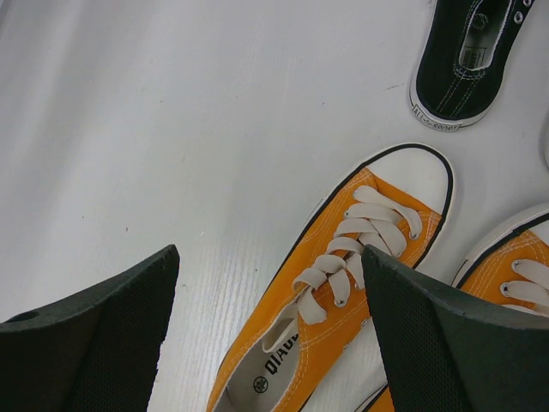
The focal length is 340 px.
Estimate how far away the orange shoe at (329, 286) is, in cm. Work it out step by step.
Actual span ≈ 7.0 cm
Edge pixels: (289, 253), (368, 318)
Apparent span = sqrt((368 - 289)^2 + (318 - 253)^2) = 102 px
Depth = focal length * actual span / apparent span = 340 * 7.0 / 102 = 23.3 cm
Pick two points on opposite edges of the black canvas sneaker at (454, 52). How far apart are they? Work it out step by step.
Actual span ≈ 6.0 cm
Edge pixels: (427, 42), (502, 72)
Apparent span = sqrt((502 - 427)^2 + (72 - 42)^2) = 81 px
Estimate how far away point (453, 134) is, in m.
0.276
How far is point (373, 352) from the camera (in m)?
0.249
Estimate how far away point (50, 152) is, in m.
0.368
